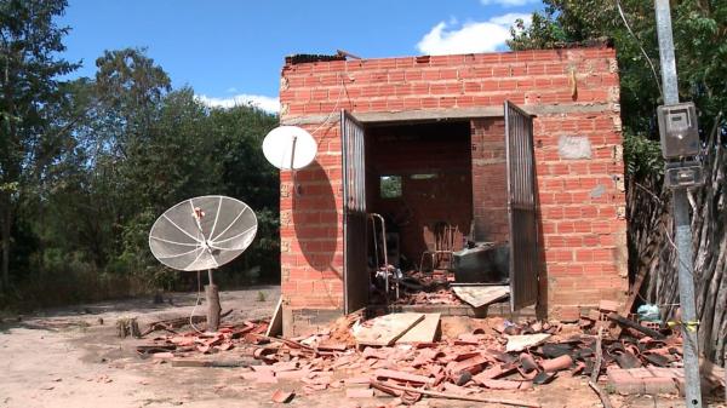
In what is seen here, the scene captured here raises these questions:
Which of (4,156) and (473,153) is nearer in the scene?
(473,153)

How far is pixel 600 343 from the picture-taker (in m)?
7.66

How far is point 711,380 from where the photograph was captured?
241 inches

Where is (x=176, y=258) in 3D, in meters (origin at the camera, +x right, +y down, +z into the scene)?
(-3.15, 0.92, 11.24)

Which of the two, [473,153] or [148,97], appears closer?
[473,153]

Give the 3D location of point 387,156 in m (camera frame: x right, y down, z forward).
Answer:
(0.58, -1.15, 16.28)

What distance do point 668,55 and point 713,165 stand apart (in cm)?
250

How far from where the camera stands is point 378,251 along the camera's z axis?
13359 millimetres

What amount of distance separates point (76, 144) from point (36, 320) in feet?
28.5

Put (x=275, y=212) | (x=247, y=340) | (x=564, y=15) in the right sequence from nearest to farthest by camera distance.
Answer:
(x=247, y=340) < (x=564, y=15) < (x=275, y=212)

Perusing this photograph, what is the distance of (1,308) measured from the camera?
16938 mm

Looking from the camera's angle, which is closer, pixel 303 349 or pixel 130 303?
pixel 303 349

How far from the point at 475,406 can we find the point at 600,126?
4730 millimetres

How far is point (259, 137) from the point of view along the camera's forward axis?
30.7 m

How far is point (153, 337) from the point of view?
450 inches

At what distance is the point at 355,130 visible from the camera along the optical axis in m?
9.40

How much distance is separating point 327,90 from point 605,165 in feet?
13.3

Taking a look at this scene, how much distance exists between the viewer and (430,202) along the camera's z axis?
1617cm

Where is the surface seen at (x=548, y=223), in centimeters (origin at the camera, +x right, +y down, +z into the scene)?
(257, 27, 930)

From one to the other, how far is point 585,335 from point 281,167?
4.59 m

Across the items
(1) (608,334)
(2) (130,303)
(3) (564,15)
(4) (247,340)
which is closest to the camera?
(1) (608,334)

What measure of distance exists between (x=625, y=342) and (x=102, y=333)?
9.05m

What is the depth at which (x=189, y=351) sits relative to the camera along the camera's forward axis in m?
9.77
